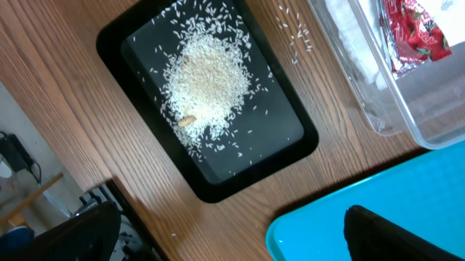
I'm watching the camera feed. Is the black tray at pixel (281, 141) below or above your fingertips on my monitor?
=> above
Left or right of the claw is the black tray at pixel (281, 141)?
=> right
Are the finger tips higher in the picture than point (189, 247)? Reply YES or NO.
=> YES
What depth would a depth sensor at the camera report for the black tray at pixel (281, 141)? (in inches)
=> 13.7 inches
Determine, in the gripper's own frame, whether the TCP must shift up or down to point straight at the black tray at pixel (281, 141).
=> down
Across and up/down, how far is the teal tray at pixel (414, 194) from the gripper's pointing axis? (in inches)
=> right by 10.8 inches, down by 6.6 inches
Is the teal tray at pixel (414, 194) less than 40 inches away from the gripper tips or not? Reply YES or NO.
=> YES
